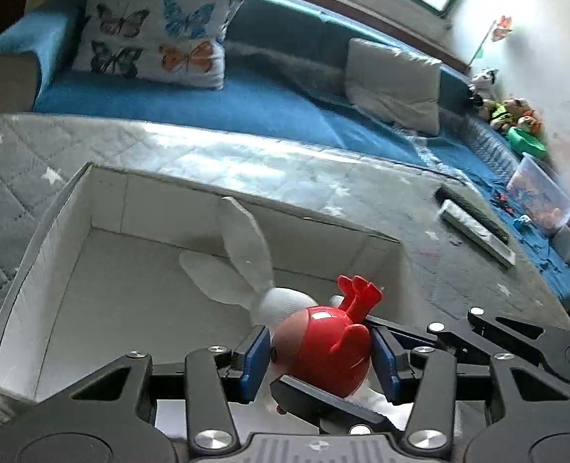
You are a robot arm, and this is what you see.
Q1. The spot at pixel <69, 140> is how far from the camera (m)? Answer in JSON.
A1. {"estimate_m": 0.364}

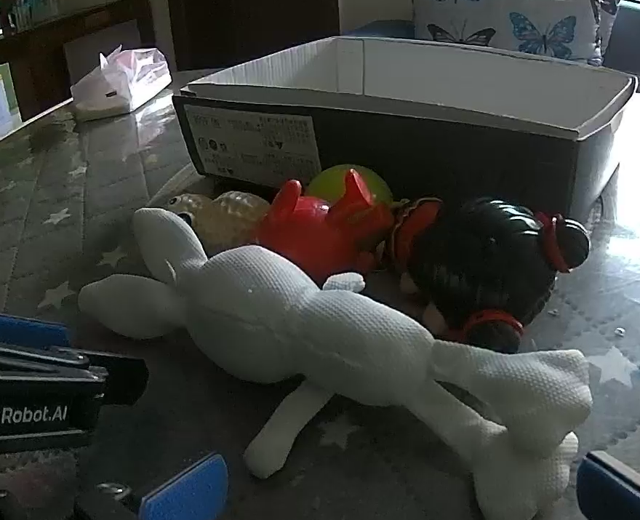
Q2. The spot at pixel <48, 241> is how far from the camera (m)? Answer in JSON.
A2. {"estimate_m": 0.354}

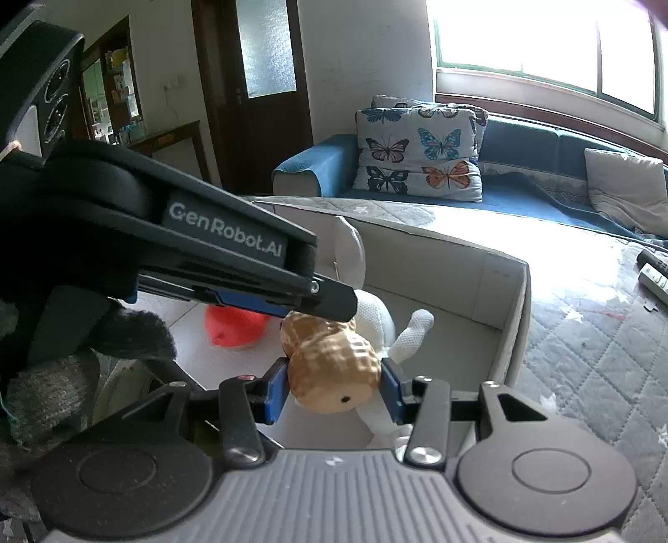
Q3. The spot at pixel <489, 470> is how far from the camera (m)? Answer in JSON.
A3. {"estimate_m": 0.048}

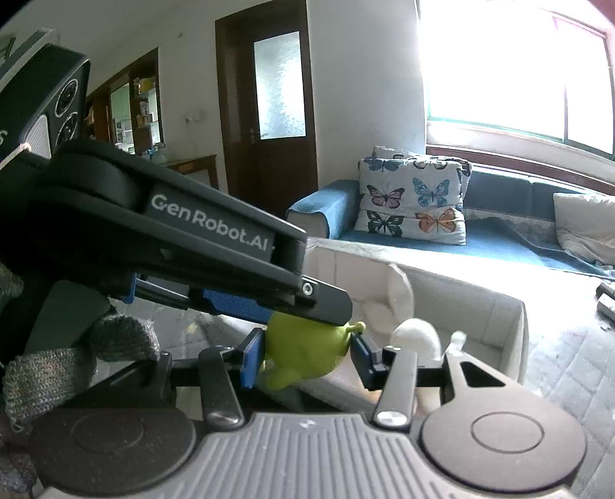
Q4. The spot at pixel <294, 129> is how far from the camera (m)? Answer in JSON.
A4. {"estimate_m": 2.268}

